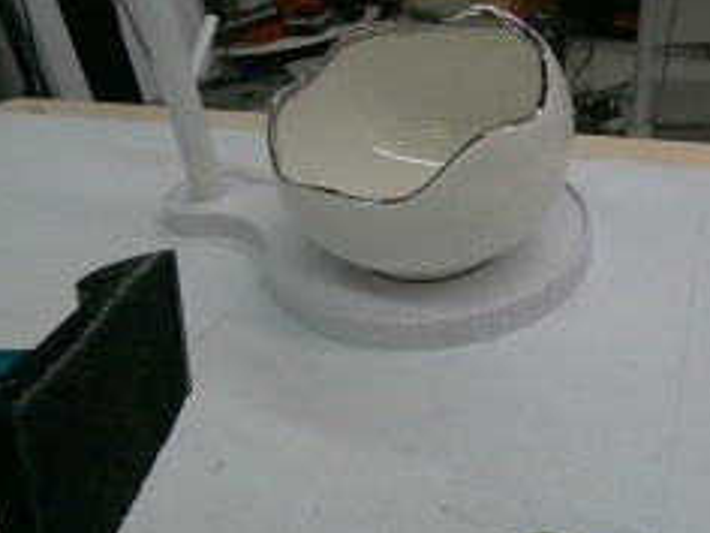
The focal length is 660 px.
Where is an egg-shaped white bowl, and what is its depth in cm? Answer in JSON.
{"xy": [422, 130], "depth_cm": 34.0}
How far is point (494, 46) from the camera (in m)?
0.292
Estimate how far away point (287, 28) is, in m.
2.883
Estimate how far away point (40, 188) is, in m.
0.477
